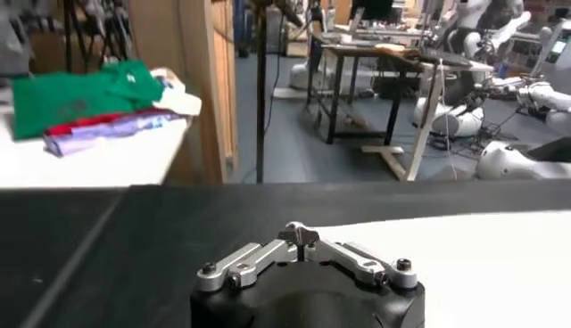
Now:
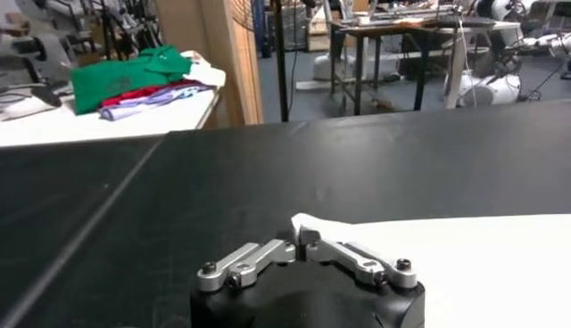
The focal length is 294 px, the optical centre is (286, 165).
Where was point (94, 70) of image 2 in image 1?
[43, 85]
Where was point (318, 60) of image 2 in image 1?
[295, 68]
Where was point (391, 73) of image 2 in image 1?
[365, 89]
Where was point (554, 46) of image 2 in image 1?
[521, 94]
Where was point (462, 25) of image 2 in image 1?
[442, 63]
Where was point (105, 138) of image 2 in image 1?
[48, 187]
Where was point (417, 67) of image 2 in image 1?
[391, 87]
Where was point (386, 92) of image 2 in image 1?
[360, 109]
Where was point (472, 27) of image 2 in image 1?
[450, 65]
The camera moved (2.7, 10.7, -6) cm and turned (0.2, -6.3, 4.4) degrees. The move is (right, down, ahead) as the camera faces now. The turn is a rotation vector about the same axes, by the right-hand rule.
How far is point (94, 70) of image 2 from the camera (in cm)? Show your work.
Same point in image 1: (43, 85)
Lens distortion: small
Without the rotation = (43, 85) rotated by (-0.2, 6.3, -4.4) degrees = (88, 109)
Disparity in y = 109 - 70 = 39 px
Pixels from centre = 109 - 165 = -56 px
Depth = (focal length × move down - pixels from centre × move ahead) / disparity = (294 × 10.7 - (-56) × (-6)) / 39 = (3145.8 - 336) / 39 = 2809.8 / 39 = 72.0 cm
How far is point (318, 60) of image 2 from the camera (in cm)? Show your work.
Same point in image 1: (295, 68)
Lens distortion: small
Without the rotation = (295, 68) rotated by (-0.2, 6.3, -4.4) degrees = (320, 67)
Disparity in y = 67 - 60 = 7 px, too small to triangulate
Estimated depth ≈ 380.9 cm
